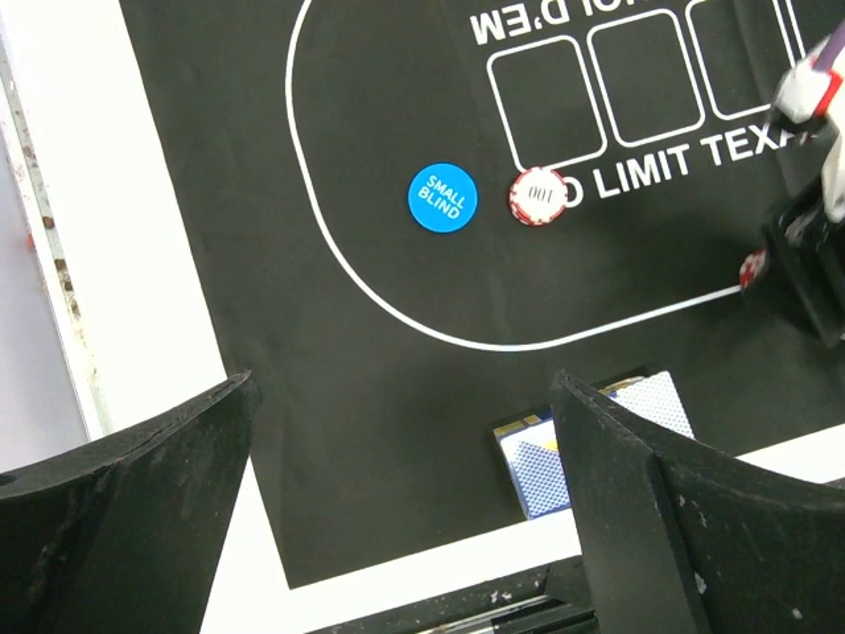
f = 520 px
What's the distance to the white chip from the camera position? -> around 14.7 in
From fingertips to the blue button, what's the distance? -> around 10.1 in
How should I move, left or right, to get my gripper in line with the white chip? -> right
